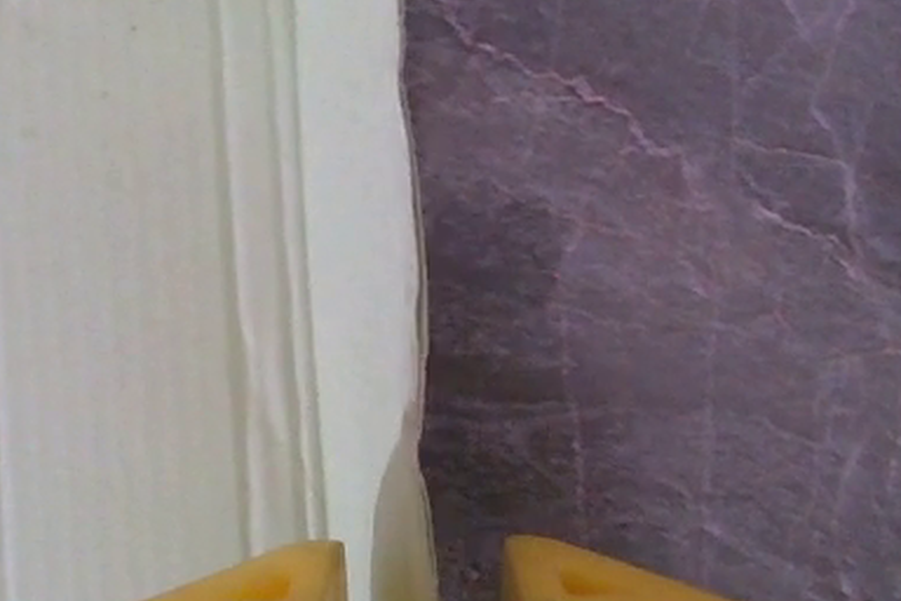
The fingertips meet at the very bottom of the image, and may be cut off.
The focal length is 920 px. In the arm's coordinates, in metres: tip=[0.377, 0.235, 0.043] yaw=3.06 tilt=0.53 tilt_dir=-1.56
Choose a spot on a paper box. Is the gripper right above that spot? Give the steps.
Paper box: at (43, 259)
Spot straight below the gripper: (429, 548)
Gap right in the picture ≈ -0.051 m
Gap up in the picture ≈ 0.034 m
Picture right, in the arm's axes = (cos(yaw), sin(yaw)) = (cos(3.06), sin(3.06)) = (-0.997, 0.082)
Picture up, in the arm's axes = (-sin(yaw), cos(yaw)) = (-0.082, -0.997)
Move = gap right × picture right + gap up × picture up = -0.051 × (-0.997, 0.082) + 0.034 × (-0.082, -0.997) = (0.048, -0.038) m
New position = tip + move = (0.377, 0.235) + (0.048, -0.038) = (0.425, 0.197) m
Distance to move = √(0.048² + (-0.038)²) = 0.061 m
Lined up (within 0.02 m)? 0.061 ≥ 0.02, so no
